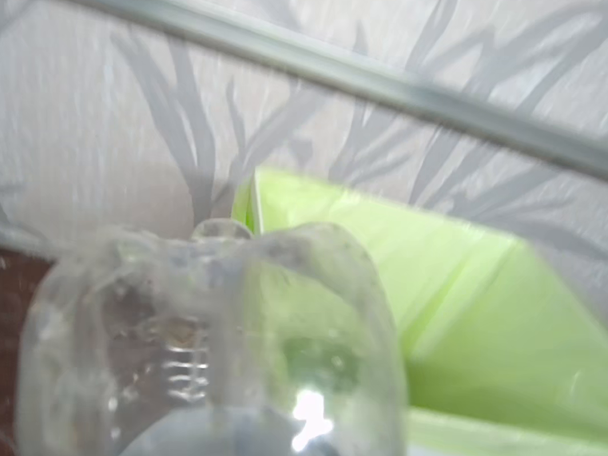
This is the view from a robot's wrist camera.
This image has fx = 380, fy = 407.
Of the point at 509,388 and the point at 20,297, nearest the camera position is the point at 509,388.
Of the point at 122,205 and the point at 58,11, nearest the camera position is the point at 58,11.
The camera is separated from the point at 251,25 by 18.2 in.
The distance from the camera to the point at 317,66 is 19.1 in.
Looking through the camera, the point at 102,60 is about 18.1 in away.
